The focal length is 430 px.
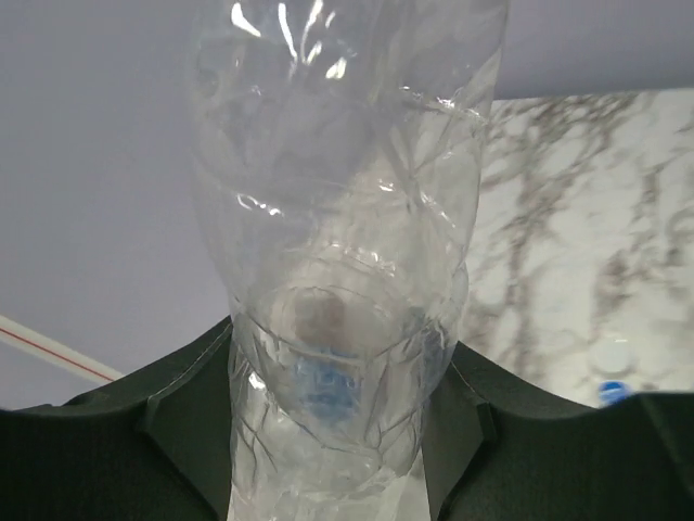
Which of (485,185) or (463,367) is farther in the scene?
(485,185)

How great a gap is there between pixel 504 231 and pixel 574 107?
26.8 centimetres

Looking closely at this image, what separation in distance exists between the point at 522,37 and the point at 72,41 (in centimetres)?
67.3

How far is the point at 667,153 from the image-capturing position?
1.821 feet

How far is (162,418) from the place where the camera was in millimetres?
75

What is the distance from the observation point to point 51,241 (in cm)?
52.5

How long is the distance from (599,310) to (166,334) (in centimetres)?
60.3

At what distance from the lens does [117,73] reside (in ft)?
1.77

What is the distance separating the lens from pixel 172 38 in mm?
581

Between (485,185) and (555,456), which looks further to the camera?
(485,185)

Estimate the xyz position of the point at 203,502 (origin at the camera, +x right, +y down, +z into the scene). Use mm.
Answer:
(-33, 54, 95)

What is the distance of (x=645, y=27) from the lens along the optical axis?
611mm

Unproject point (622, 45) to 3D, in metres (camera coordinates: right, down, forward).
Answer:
(0.417, -0.338, 0.644)

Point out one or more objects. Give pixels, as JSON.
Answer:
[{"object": "bottle", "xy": [335, 270]}]

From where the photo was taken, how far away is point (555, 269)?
1.747 ft

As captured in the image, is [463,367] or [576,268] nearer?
[463,367]

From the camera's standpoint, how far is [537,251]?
0.56 m

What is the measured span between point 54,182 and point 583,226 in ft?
2.20
